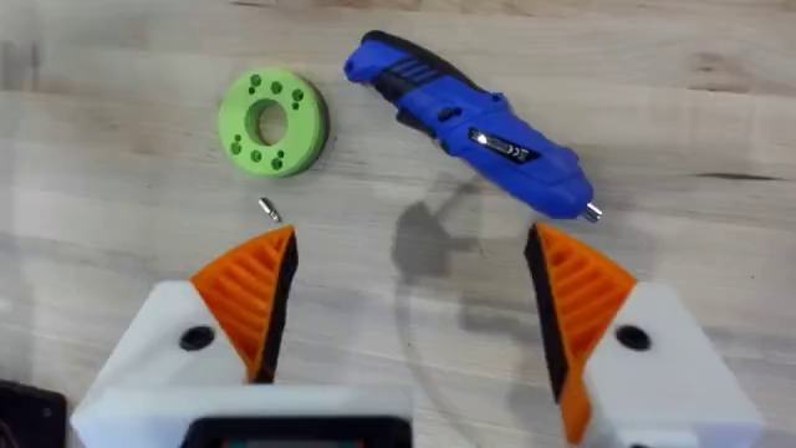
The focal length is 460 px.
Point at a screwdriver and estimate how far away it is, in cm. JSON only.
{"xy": [473, 125], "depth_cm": 31.2}
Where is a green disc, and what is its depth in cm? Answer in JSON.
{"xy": [275, 118], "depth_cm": 38.5}
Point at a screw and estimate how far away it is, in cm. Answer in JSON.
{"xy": [270, 210], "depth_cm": 39.1}
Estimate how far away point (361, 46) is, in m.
0.34
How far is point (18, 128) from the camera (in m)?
0.44
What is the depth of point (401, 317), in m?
0.38
